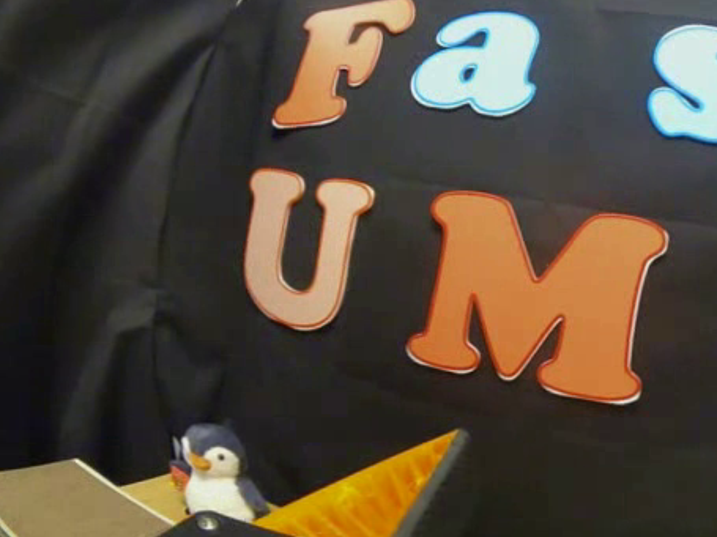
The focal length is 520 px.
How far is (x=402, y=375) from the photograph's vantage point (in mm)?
850

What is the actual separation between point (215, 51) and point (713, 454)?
5.140 ft

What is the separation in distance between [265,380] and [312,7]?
0.979 meters

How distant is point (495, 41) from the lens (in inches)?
33.46

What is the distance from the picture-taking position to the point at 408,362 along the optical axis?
0.845 m

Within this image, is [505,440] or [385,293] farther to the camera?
[385,293]

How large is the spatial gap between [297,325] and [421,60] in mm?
615

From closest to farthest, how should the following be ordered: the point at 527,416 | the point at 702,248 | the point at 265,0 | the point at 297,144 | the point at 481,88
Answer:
the point at 702,248
the point at 527,416
the point at 481,88
the point at 297,144
the point at 265,0

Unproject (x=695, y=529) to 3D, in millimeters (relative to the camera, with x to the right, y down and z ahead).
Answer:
(439, 482, 573)

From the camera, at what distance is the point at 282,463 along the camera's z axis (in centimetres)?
100.8

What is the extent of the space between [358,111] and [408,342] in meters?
0.508

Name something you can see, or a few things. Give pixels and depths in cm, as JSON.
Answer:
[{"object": "penguin plush", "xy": [218, 474], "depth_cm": 72.1}]

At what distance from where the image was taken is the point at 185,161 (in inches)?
50.33

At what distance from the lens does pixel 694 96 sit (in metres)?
0.659

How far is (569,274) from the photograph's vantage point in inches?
28.07

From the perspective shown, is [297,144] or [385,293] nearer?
[385,293]

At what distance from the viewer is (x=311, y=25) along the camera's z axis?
1.134m

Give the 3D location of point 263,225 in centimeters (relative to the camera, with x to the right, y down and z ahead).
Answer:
(-20.2, -9.2, 107.1)
